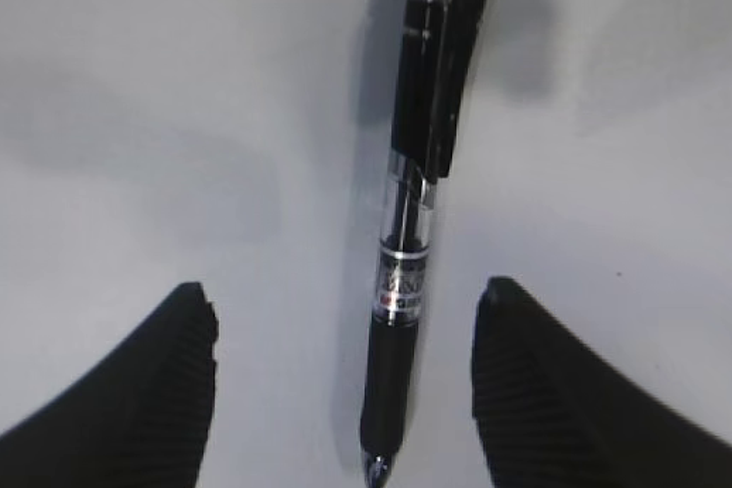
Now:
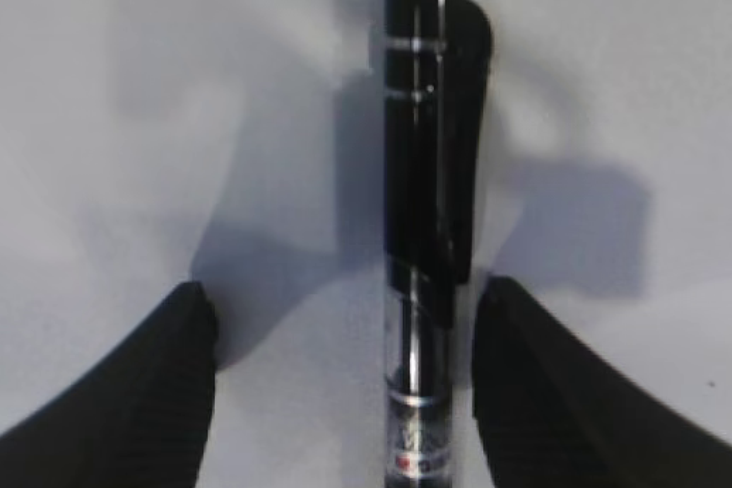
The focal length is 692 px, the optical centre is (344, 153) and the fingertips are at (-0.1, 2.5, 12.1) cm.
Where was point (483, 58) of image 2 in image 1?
[478, 11]
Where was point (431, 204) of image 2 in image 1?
[427, 113]
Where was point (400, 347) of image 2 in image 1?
[394, 217]
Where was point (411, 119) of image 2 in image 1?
[420, 51]
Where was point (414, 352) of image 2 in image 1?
[403, 221]
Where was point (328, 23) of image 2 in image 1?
out of view
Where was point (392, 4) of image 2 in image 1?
out of view
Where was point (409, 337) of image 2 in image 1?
[401, 210]
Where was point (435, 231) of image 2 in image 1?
[428, 133]
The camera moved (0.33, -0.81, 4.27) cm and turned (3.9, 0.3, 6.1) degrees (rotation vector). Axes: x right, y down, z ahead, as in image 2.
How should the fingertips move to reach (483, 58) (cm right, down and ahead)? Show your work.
Same point in image 1: (478, 11)
Lens distortion: small
Without the rotation = (478, 11) rotated by (-3.9, -0.3, -6.1) degrees = (459, 47)
Shift in x = 459 - 483 = -24 px
Pixels from centre = 459 - 344 = 115 px
Depth = (focal length · move right - pixels from centre · move ahead) / shift = (692 · 0.33 - 115 · 4.27) / (-24) = (228.36 - 491.05) / (-24) = -262.69 / (-24) = 10.9 cm
Right of the camera = (x - centre x) · depth / focal length = (483 - 344) · 10.9 / 692 = 2.2 cm
Down from the camera = (y - centre y) · depth / focal length = (58 - 153) · 10.9 / 692 = -1.5 cm
From the fingertips = (right, down, depth) - fingertips = (2.2, -1.5, 10.9) - (-0.1, 2.5, 12.1) = (2.3, -4.0, -1.2) cm
Between the fingers? no
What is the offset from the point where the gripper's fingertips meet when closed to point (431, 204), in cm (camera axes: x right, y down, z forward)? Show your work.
Same point in image 1: (427, 113)
Lens distortion: small
Without the rotation = (427, 113) rotated by (-3.9, -0.3, -6.1) degrees = (421, 152)
Shift in y = 152 - 204 = -52 px
Pixels from centre = 152 - 153 = -1 px
Depth = (focal length · move down - pixels from centre · move ahead) / shift = (692 · (-0.81) - (-1) · 4.27) / (-52) = (-560.52 - (-4.27)) / (-52) = -556.25 / (-52) = 10.7 cm
Right of the camera = (x - centre x) · depth / focal length = (431 - 344) · 10.7 / 692 = 1.3 cm
Down from the camera = (y - centre y) · depth / focal length = (204 - 153) · 10.7 / 692 = 0.8 cm
From the fingertips = (right, down, depth) - fingertips = (1.3, 0.8, 10.7) - (-0.1, 2.5, 12.1) = (1.4, -1.7, -1.4) cm
Between the fingers? no
